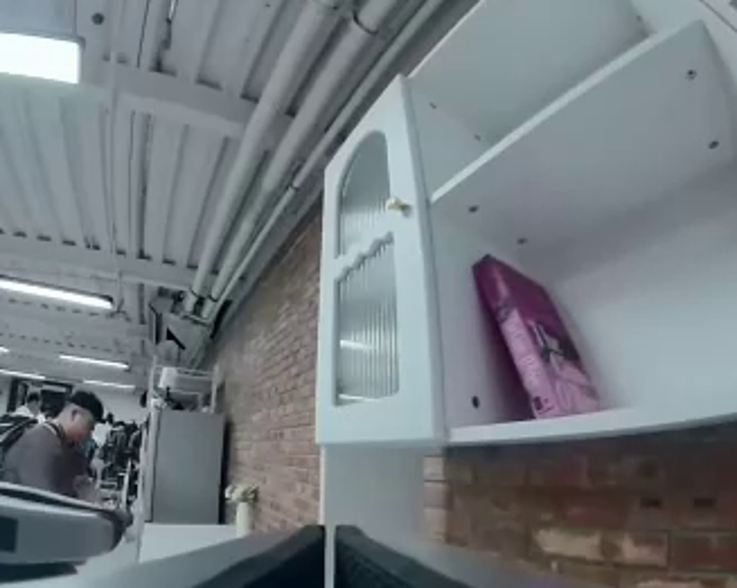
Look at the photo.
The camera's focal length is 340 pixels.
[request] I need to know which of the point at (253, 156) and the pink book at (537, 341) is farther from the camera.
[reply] the point at (253, 156)
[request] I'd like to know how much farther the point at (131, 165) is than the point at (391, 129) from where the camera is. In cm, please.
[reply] 131 cm
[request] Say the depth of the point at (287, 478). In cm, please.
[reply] 132 cm
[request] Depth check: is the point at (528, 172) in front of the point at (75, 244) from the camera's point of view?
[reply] yes
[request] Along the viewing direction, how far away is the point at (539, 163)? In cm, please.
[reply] 41 cm
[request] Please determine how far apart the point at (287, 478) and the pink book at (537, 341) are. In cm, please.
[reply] 131 cm
